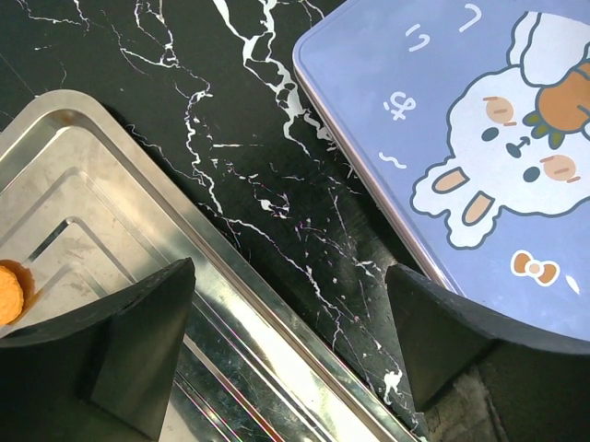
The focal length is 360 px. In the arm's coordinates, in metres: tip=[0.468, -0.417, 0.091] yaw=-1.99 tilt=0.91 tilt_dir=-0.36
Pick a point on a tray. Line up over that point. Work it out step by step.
Tray: pixel (95, 218)
Where the gripper would land: (301, 260)
Offset right in the image ≈ -0.136 m
Offset up in the image ≈ 0.025 m
Image right, in the arm's axes = (cos(yaw), sin(yaw)) = (cos(-1.99), sin(-1.99)) = (-0.407, -0.913)
Image up, in the arm's axes = (-sin(yaw), cos(yaw)) = (0.913, -0.407)
Move = offset right × image right + offset up × image up = -0.136 × (-0.407, -0.913) + 0.025 × (0.913, -0.407) = (0.078, 0.114) m
Goal = tip + move = (0.468, -0.417) + (0.078, 0.114) = (0.546, -0.303) m
Length of the move = √(0.078² + 0.114²) = 0.138 m
Already lined up (within 0.02 m)? 0.138 ≥ 0.02, so no
